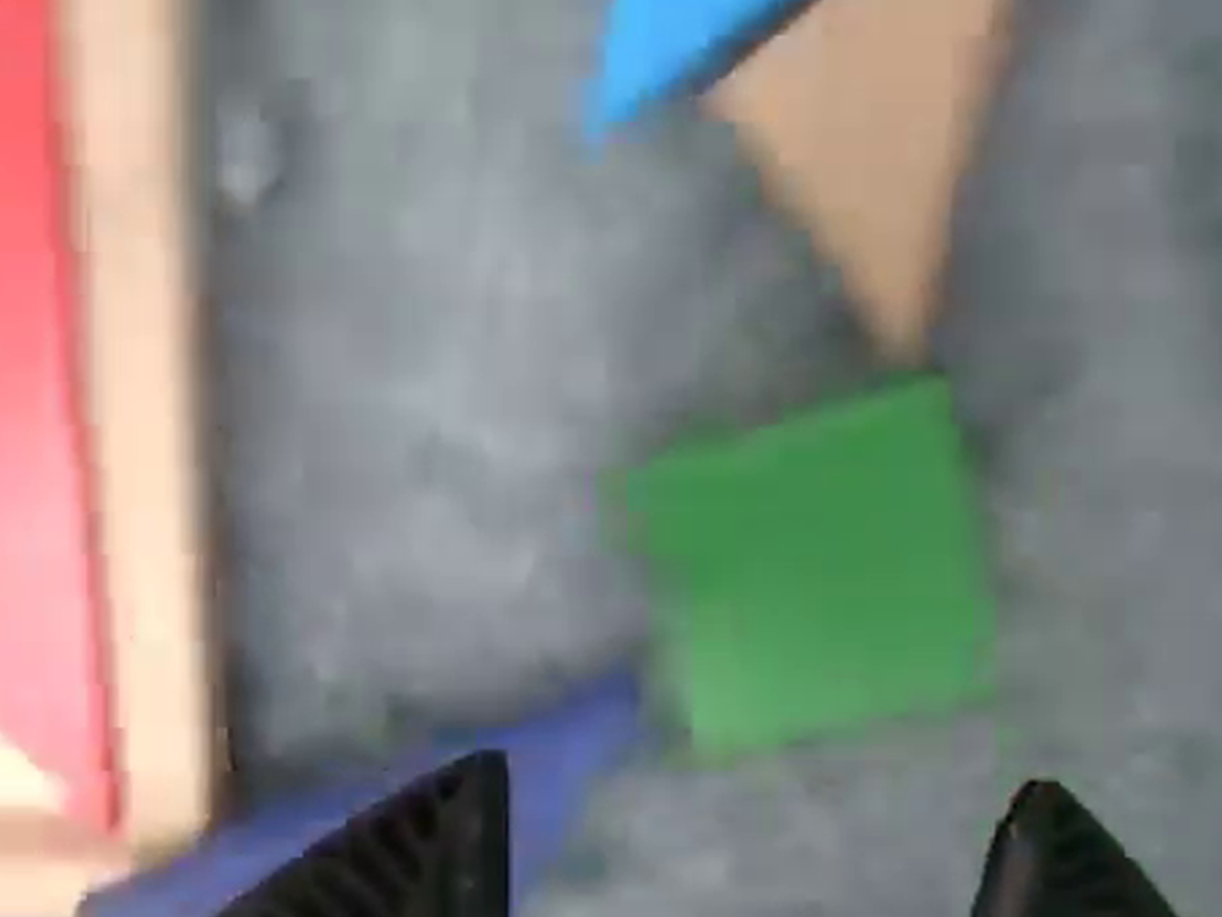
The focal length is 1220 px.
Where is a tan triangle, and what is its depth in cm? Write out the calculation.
Position in the image: (874, 152)
Edges: (718, 87), (966, 156)
Size in pixels = √((966 - 718)² + (156 - 87)²) = 257 px
Actual size ≈ 2.6 cm
Distance = focal length · actual size / size in pixels = 1220 · 2.6 / 257 = 12.3 cm
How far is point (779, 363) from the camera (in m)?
0.14
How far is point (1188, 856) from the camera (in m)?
0.16
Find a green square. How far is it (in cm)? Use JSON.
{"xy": [804, 569], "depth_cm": 13.5}
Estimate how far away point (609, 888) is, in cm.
16.2
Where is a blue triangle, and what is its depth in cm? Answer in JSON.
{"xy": [715, 20], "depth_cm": 11.7}
